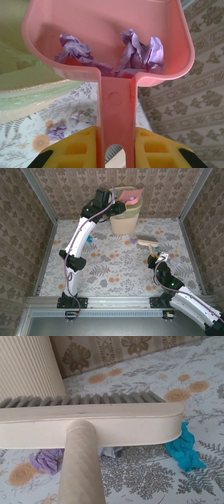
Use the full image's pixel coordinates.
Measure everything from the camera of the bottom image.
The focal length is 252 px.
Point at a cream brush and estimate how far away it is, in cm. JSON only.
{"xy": [82, 424], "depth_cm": 16.5}
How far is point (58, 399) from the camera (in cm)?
20.7
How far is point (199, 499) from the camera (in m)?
0.28
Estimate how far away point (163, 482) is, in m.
0.31
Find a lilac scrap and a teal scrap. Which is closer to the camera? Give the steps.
Lilac scrap: at (45, 460), depth ≈ 37.2 cm
Teal scrap: at (185, 450), depth ≈ 30.9 cm
Comparison: 30.9 < 37.2
Closer to the camera: teal scrap
